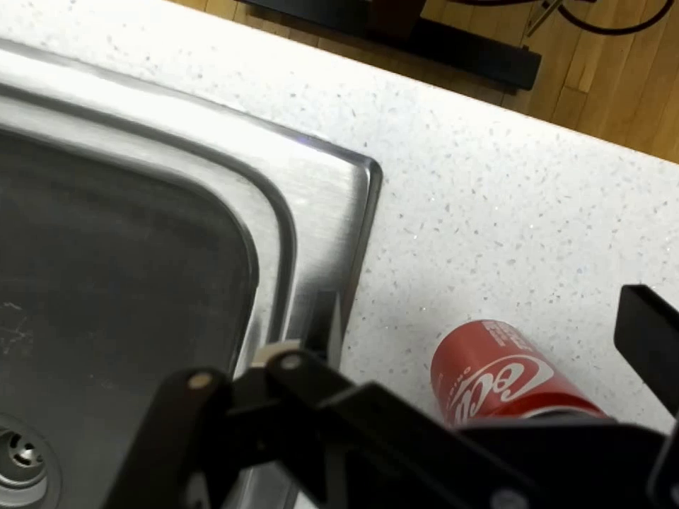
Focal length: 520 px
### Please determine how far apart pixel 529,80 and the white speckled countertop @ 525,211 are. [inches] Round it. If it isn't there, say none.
34 inches.

